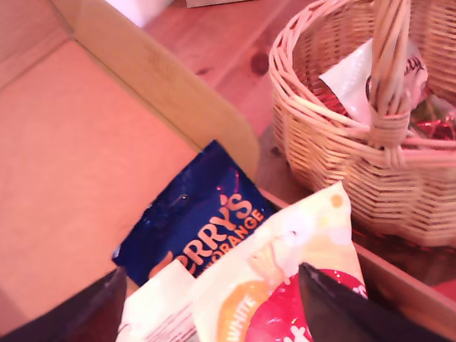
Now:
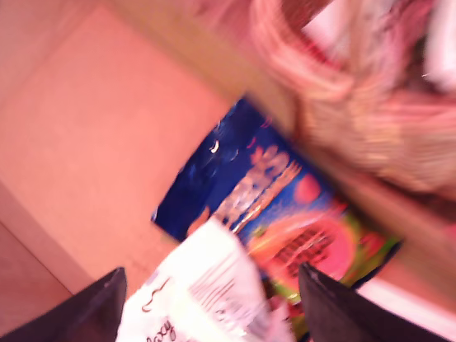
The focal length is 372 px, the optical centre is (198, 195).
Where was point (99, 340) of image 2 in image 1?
on the gripper
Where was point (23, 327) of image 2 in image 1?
on the gripper
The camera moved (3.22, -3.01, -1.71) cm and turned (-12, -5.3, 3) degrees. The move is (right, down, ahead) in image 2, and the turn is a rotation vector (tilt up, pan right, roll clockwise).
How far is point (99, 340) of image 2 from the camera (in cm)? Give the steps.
Same point in image 1: it moves with the camera, so can't triangulate
Depth ≈ 10.7 cm
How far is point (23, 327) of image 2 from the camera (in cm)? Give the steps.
Same point in image 1: it moves with the camera, so can't triangulate
Depth ≈ 9.1 cm
